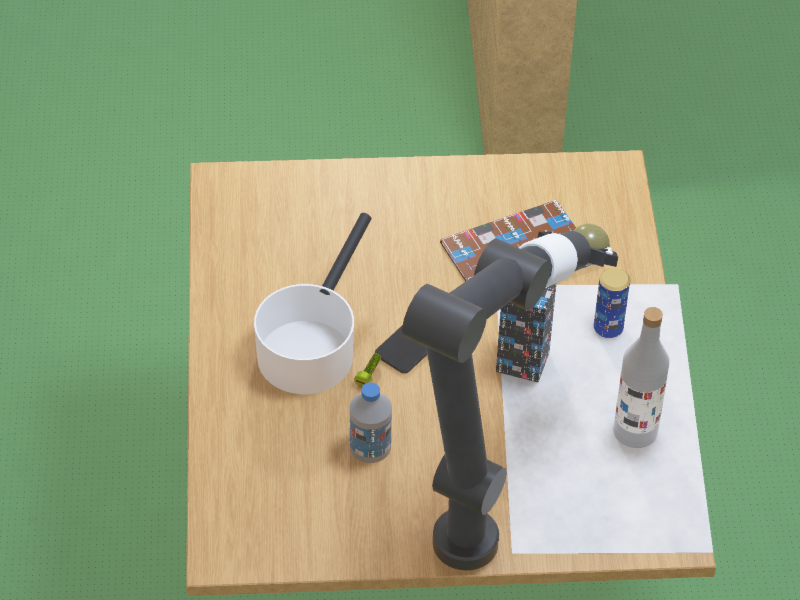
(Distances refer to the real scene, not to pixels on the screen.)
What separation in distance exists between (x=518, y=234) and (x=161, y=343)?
1211mm

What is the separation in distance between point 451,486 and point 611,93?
2272 millimetres

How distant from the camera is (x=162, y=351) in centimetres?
498.5

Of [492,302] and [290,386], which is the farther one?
[290,386]

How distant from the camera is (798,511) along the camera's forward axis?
4.724 meters

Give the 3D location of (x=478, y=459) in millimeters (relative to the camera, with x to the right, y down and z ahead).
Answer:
(118, 241, 3390)

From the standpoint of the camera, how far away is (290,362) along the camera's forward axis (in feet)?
12.367

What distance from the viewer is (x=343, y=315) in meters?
3.876

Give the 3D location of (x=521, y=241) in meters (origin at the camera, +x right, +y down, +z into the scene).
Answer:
(0.220, -0.106, 4.059)

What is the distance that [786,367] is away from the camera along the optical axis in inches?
196.16

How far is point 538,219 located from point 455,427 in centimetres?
89.7

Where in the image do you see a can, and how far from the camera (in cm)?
[611, 302], 384.9 cm

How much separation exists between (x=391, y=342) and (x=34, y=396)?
1.272m

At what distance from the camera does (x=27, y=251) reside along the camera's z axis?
5176mm

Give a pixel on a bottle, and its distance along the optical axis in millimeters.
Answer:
(370, 424), 3661 millimeters

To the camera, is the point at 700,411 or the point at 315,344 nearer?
the point at 315,344

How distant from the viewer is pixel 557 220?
409.5cm

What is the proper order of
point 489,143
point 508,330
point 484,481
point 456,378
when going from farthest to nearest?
point 489,143
point 508,330
point 484,481
point 456,378

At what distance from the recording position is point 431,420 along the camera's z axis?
12.469 feet
